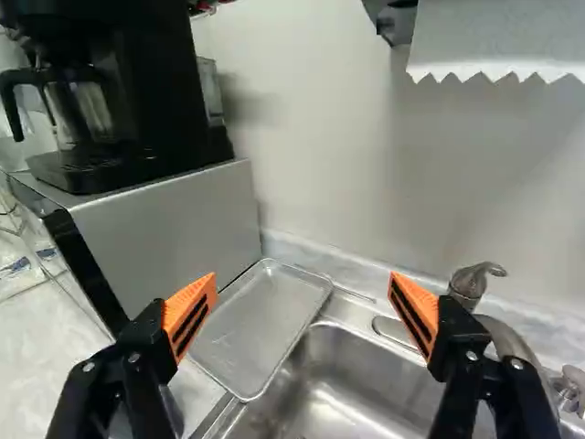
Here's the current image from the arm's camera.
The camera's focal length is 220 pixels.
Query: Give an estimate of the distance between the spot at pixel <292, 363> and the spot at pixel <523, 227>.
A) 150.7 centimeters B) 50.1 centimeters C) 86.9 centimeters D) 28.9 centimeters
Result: B) 50.1 centimeters
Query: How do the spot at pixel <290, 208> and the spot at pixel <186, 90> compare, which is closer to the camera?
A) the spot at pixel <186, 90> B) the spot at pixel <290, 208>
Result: A) the spot at pixel <186, 90>
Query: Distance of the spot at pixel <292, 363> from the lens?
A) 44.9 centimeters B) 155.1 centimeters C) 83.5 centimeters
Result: A) 44.9 centimeters
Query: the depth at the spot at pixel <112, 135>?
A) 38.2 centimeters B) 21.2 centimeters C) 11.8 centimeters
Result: A) 38.2 centimeters
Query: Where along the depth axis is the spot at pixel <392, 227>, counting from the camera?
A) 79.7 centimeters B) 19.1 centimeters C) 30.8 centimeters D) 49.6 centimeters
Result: D) 49.6 centimeters
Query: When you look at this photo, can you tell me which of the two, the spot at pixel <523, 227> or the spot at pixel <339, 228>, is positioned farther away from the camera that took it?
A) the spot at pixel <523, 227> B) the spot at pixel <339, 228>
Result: B) the spot at pixel <339, 228>
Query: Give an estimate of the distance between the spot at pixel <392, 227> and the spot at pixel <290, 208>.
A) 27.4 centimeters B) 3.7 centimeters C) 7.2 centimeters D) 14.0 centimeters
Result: A) 27.4 centimeters
